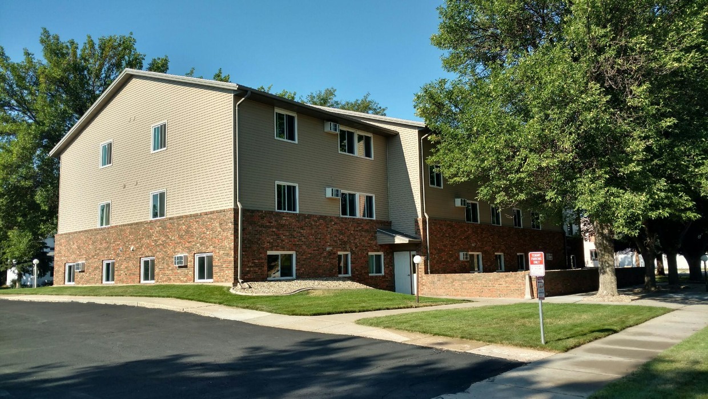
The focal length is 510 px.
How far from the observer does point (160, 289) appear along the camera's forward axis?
1950cm

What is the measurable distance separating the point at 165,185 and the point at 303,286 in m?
8.10

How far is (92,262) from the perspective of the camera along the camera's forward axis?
1022 inches

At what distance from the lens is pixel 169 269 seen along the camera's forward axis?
21844mm

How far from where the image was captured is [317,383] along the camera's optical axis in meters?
7.43

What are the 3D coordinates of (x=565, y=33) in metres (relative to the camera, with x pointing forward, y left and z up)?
(18.30, -7.53, 5.90)

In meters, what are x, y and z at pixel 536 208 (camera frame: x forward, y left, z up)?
(22.14, -7.85, -0.41)

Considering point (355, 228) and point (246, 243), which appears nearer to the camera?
point (246, 243)

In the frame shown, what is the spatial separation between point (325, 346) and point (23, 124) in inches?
1375

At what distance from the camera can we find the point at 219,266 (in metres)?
19.7

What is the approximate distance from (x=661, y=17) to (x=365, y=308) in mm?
13816

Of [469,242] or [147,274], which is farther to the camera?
[469,242]

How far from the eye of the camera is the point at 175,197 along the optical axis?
72.4 ft

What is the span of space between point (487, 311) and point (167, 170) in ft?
49.5

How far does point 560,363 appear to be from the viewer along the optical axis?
8828 millimetres

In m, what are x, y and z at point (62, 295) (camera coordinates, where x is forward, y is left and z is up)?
(21.16, 11.99, -3.96)

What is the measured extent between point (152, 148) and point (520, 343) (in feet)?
63.1

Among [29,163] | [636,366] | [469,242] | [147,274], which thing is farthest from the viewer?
[29,163]

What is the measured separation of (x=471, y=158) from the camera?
65.8 ft

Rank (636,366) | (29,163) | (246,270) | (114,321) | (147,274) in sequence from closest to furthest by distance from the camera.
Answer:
(636,366) → (114,321) → (246,270) → (147,274) → (29,163)

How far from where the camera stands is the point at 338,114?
79.9 ft

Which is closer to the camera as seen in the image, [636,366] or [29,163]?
[636,366]

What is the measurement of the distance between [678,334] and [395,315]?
6727 mm
